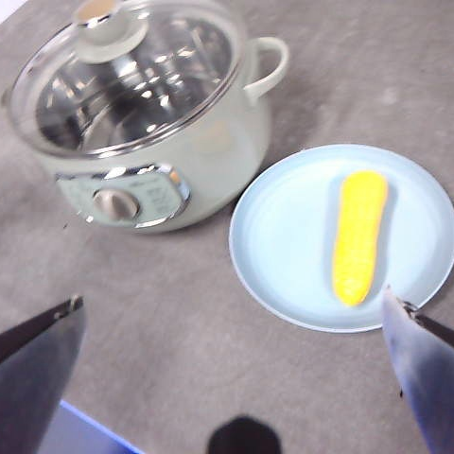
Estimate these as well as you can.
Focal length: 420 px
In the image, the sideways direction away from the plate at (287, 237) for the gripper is left.
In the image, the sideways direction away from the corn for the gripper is left.
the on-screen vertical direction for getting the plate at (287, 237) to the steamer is up
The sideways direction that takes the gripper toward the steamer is left.
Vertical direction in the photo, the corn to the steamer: up.
